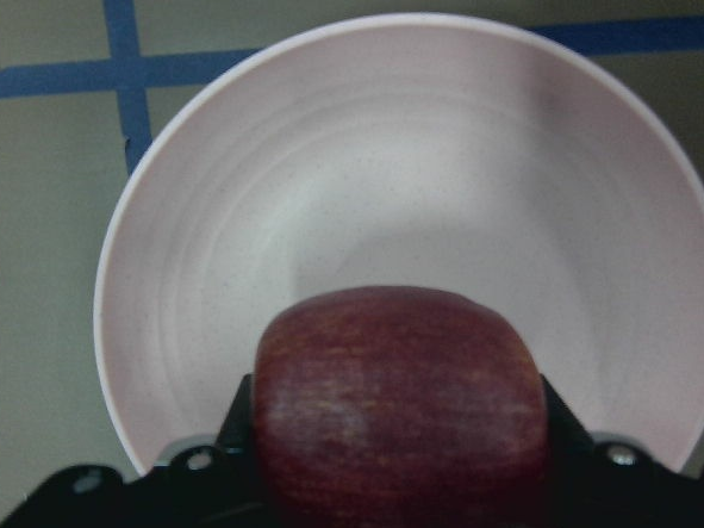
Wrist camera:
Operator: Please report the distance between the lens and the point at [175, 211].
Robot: 17.5 centimetres.
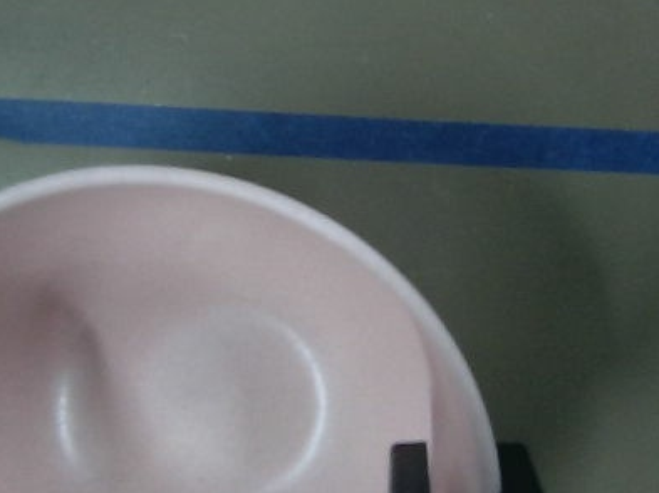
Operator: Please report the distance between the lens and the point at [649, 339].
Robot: 18.4 centimetres.
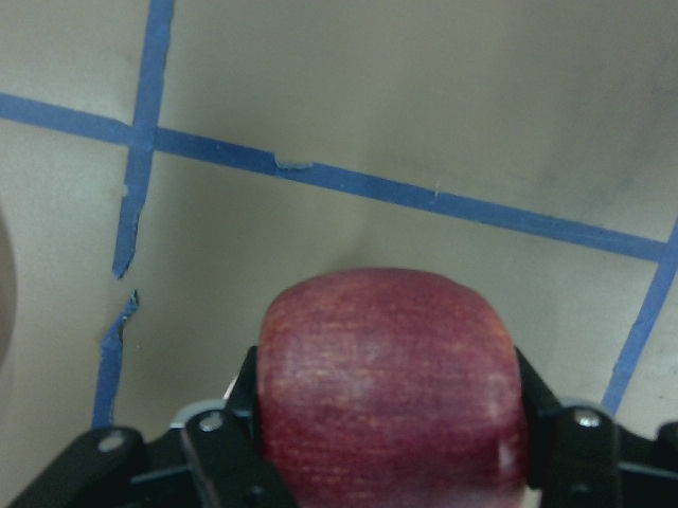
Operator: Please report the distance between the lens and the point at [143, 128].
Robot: 20.2 centimetres.
